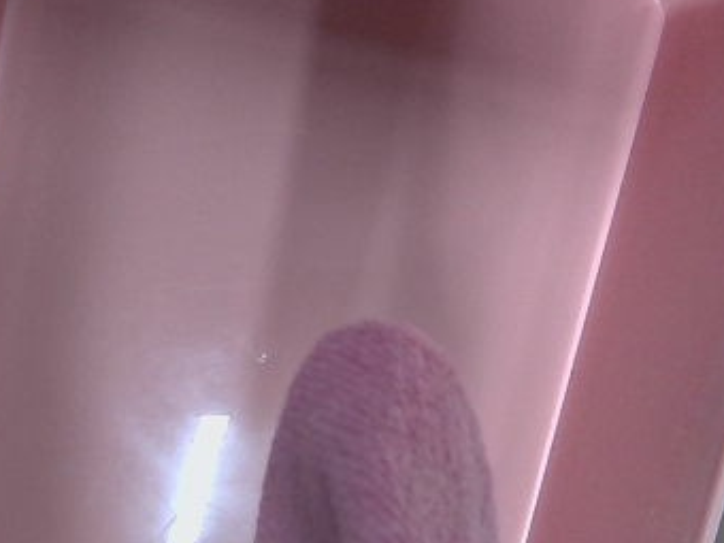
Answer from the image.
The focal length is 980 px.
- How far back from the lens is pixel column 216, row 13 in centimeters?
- 33.1 centimeters
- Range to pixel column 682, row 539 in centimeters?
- 28.1 centimeters
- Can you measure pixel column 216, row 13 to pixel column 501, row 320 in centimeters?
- 14.7 centimeters
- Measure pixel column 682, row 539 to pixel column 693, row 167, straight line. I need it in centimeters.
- 11.4 centimeters
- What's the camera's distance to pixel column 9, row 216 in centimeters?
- 33.2 centimeters
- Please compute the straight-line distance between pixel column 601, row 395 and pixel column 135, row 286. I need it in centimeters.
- 16.6 centimeters
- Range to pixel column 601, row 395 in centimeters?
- 34.5 centimeters
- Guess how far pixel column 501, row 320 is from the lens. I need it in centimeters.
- 35.8 centimeters
